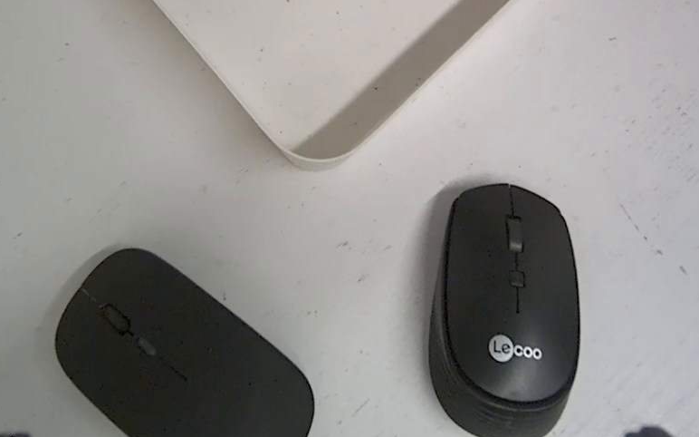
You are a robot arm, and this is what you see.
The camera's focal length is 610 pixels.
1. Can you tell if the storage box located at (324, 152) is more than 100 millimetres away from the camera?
yes
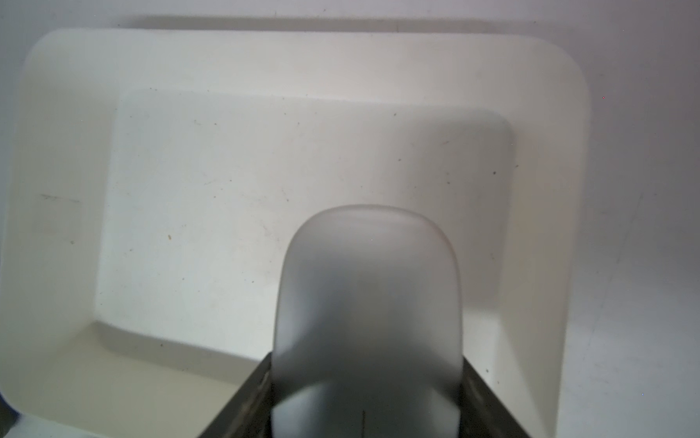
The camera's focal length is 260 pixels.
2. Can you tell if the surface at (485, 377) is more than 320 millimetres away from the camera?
no
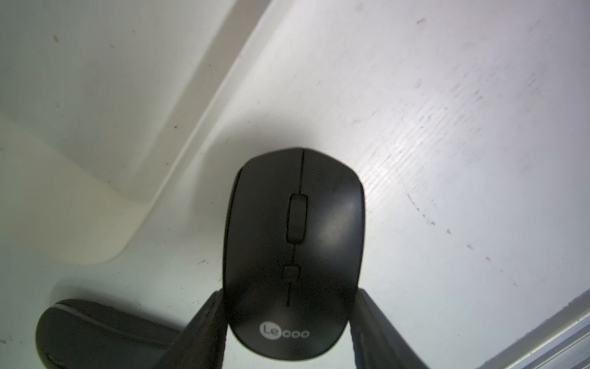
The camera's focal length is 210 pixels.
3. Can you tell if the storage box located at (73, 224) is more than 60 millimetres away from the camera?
yes
